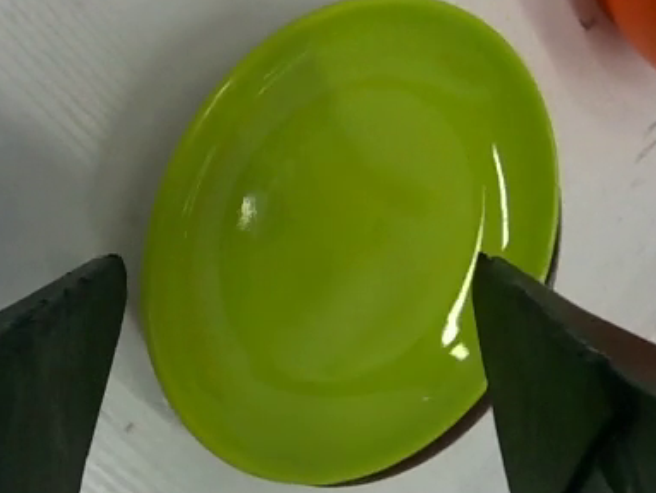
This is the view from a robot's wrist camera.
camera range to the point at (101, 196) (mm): 184
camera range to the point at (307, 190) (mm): 207
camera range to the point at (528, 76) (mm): 221
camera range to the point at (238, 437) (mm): 205
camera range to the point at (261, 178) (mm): 198
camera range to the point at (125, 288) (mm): 161
